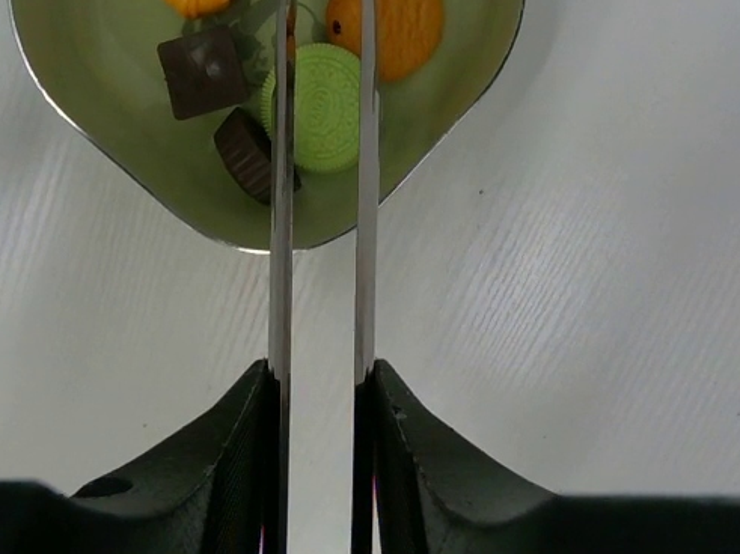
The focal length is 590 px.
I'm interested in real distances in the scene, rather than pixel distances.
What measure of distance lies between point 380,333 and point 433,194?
60 mm

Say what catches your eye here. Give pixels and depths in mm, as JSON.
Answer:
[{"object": "round green cookie", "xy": [323, 107], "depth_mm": 206}, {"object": "light green squarish plate", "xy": [64, 57], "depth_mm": 192}, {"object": "white worktop", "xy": [636, 298], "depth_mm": 241}]

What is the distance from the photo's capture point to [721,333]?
0.245 meters

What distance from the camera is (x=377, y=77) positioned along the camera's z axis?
7.99 inches

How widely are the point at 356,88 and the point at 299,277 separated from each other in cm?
7.7

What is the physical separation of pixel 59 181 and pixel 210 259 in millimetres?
67

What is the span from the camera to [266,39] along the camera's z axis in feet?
0.693

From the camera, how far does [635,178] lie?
0.229 meters

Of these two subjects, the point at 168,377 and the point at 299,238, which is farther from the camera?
the point at 168,377

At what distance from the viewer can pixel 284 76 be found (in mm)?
202

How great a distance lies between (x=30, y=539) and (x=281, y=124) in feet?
0.615

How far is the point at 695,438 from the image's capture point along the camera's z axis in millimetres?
256

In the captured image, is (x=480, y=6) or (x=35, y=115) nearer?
(x=480, y=6)

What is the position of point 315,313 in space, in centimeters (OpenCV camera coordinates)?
(-2.2, 1.5, 24.1)

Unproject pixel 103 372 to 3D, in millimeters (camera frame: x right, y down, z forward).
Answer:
(-115, 41, 246)

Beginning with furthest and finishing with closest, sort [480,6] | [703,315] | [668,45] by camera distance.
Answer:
[703,315], [668,45], [480,6]

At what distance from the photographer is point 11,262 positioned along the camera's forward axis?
0.234 meters

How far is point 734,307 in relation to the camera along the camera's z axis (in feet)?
0.794
